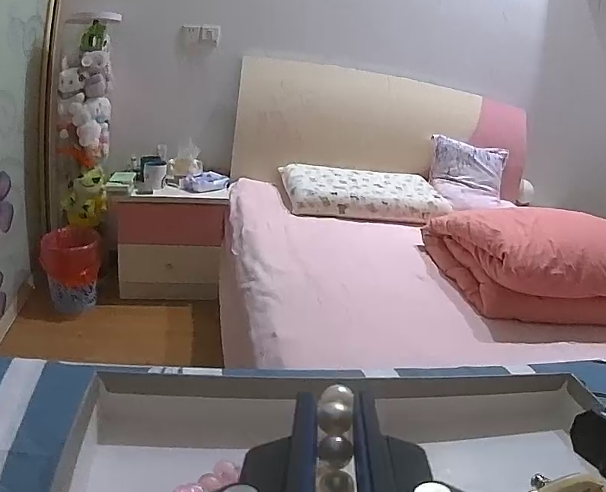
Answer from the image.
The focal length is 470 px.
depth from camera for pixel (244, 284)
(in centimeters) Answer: 124.2cm.
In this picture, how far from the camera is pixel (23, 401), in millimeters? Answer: 250mm.
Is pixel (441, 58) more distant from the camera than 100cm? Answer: Yes.
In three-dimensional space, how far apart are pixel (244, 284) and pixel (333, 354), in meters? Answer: 0.403m.
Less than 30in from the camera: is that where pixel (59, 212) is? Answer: No.
